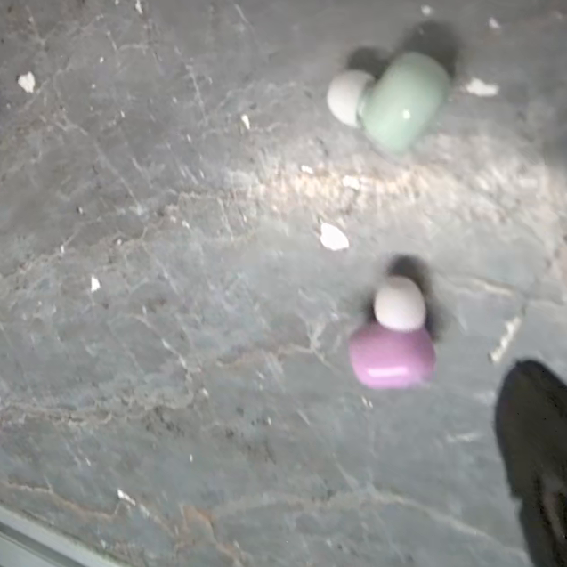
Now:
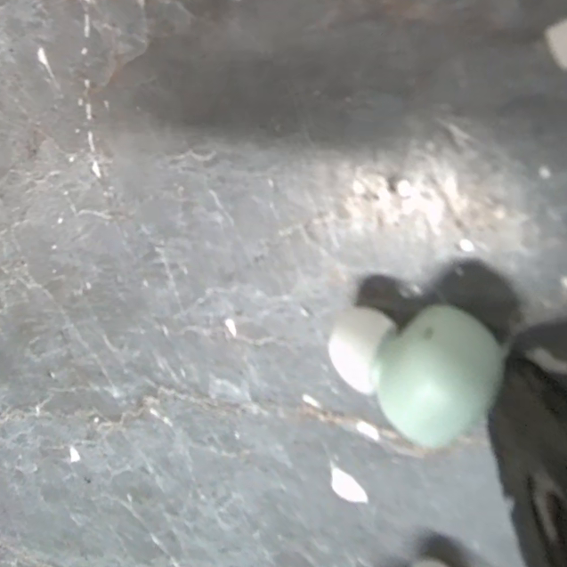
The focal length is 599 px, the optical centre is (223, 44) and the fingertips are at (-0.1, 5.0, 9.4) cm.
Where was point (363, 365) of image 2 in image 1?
[351, 106]
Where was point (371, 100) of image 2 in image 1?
out of view
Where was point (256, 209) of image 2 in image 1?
[272, 13]
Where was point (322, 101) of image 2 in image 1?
out of view
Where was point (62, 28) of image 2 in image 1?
out of view
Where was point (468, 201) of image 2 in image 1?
out of view
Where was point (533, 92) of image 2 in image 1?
out of view
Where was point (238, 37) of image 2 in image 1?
out of view
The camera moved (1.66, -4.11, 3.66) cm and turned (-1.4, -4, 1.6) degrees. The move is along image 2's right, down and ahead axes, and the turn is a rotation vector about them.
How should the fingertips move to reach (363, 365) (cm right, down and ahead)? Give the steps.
Match in image 1: (351, 106)
Lens distortion: small
Without the rotation = (351, 106) rotated by (1.4, 4, -1.6) degrees = (397, 88)
Disparity in y = 88 - 365 = -277 px
Pixels from centre = 88 - 44 = 44 px
Depth = (focal length · move down - pixels from centre · move ahead) / disparity = (599 · (-4.11) - 44 · 3.66) / (-277) = (-2461.89 - 161.04) / (-277) = -2622.93 / (-277) = 9.5 cm
Right of the camera ≈ 2.2 cm
Down from the camera ≈ 4.8 cm
From the fingertips = (right, down, depth) - fingertips = (2.2, 4.8, 9.5) - (-0.1, 5.0, 9.4) = (2.3, -0.2, 0.1) cm
Between the fingers? maybe
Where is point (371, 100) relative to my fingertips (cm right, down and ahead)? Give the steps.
Match in image 1: out of view, so can't triangulate
Estimated depth ≈ 9.5 cm
Right of the camera = (x - centre x) · depth / focal length = (371 - 223) · 9.5 / 599 = 2.3 cm
Down from the camera = (y - centre y) · depth / focal length = (100 - 44) · 9.5 / 599 = 0.9 cm
From the fingertips = (right, down, depth) - fingertips = (2.3, 0.9, 9.5) - (-0.1, 5.0, 9.4) = (2.4, -4.1, 0.1) cm
Between the fingers? no
